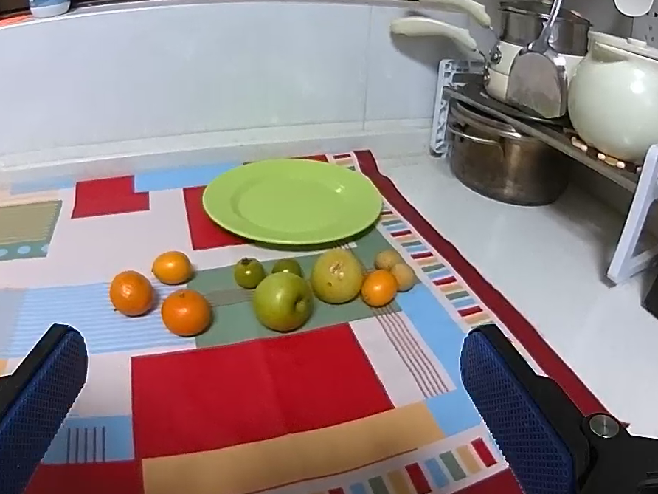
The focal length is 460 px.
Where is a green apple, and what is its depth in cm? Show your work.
Position in the image: (282, 301)
Edge pixels: (252, 302), (313, 302)
Apparent size = 313 − 252 = 61 px
Actual size ≈ 5.0 cm
Depth = focal length × actual size ÷ apparent size = 460 × 5.0 ÷ 61 = 37.7 cm
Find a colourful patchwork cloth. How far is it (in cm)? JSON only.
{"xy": [232, 464], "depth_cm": 25.9}
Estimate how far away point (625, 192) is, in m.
0.55
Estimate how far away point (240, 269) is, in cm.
42.5
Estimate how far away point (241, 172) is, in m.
0.63
